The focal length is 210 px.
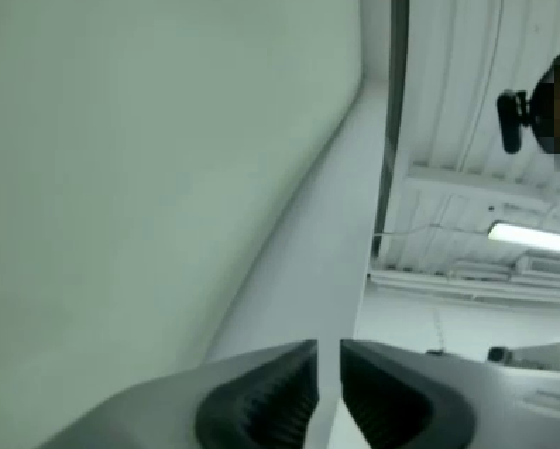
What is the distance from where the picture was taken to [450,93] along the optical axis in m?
0.968

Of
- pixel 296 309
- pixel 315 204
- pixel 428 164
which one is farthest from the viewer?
pixel 428 164

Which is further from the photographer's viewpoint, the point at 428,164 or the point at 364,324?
the point at 364,324

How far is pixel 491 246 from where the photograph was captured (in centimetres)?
154.8

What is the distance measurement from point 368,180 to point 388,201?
1.399 meters

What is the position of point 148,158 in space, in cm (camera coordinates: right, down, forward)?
(-10.4, -5.2, 15.8)

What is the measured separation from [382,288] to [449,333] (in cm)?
98.4

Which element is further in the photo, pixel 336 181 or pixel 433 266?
pixel 433 266

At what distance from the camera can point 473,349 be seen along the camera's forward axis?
5.100 feet

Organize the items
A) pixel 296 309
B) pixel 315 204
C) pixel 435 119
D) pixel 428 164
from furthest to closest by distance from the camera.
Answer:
pixel 428 164
pixel 435 119
pixel 315 204
pixel 296 309

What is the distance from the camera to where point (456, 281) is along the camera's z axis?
174.7cm

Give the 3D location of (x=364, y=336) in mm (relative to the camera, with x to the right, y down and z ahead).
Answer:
(904, 1247, 2024)

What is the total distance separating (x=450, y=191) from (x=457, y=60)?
3.047ft

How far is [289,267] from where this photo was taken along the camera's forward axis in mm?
303

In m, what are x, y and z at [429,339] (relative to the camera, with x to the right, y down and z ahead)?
(1.640, 1.300, 1.806)

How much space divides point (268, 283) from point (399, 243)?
2.269 meters

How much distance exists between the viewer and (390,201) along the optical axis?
5.126 feet

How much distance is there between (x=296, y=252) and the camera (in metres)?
0.319

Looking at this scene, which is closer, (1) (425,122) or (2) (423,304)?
(1) (425,122)

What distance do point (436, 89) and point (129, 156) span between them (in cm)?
159.5

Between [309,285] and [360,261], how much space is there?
0.081 m

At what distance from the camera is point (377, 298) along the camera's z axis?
2.277 meters

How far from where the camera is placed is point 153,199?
0.170 m
